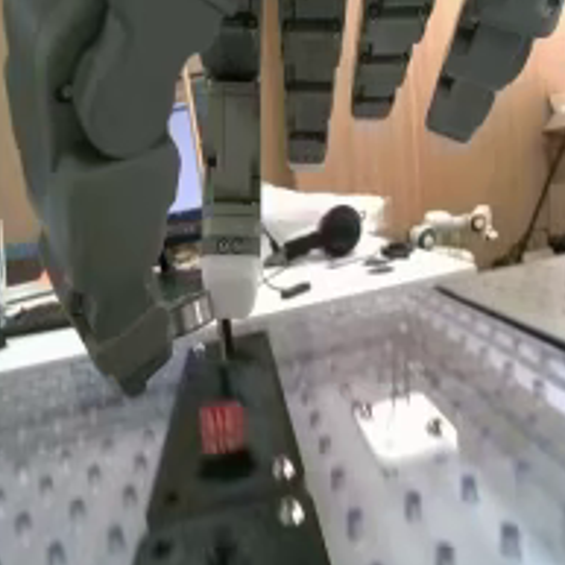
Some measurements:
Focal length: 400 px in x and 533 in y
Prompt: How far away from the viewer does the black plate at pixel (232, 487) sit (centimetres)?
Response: 17.3 cm

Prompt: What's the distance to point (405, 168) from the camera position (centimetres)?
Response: 258.3 cm

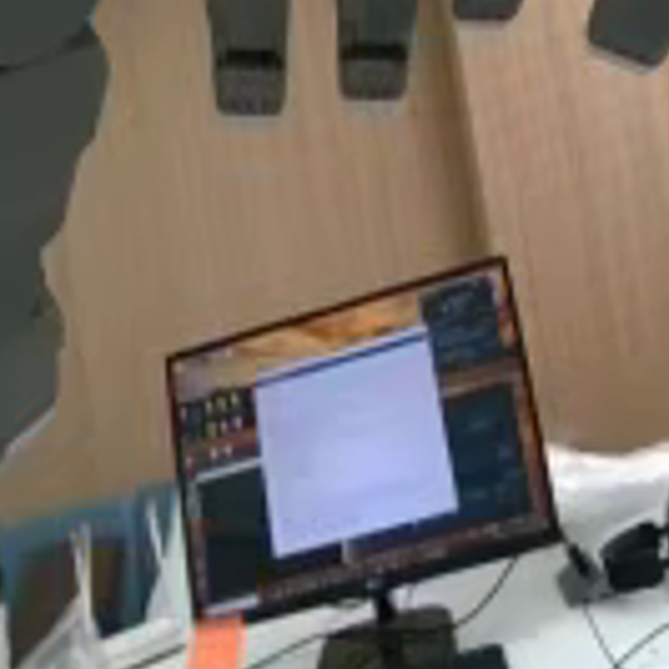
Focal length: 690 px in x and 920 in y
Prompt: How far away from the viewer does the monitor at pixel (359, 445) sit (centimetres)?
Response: 100.8 cm

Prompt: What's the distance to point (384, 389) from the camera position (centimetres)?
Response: 101.2 cm

